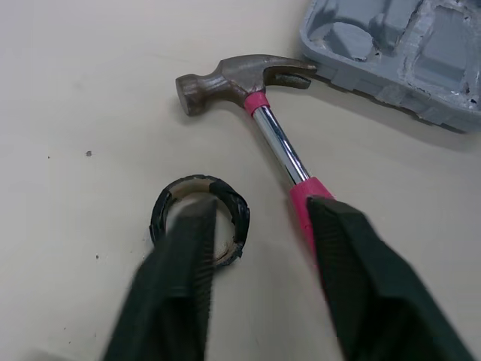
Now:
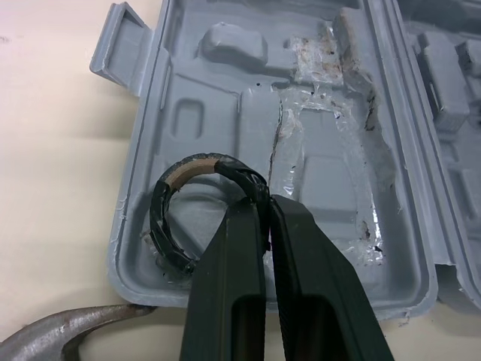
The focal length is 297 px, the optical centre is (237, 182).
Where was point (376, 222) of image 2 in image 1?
[477, 82]
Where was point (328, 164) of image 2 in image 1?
[449, 40]
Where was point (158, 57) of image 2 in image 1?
out of view
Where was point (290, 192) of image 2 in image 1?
[416, 47]
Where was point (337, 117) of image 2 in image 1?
[465, 18]
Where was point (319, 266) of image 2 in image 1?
on the gripper
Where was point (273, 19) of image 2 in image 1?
out of view
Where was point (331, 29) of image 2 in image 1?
out of view
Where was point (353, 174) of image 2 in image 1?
[467, 51]
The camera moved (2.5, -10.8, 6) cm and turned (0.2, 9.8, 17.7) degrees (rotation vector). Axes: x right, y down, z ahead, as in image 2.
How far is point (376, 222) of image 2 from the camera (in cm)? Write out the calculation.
Same point in image 1: (477, 82)
Lens distortion: too large to triangulate
Depth ≈ 12.5 cm
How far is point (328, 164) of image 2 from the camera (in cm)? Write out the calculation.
Same point in image 1: (449, 40)
Lens distortion: too large to triangulate
Depth ≈ 13.4 cm
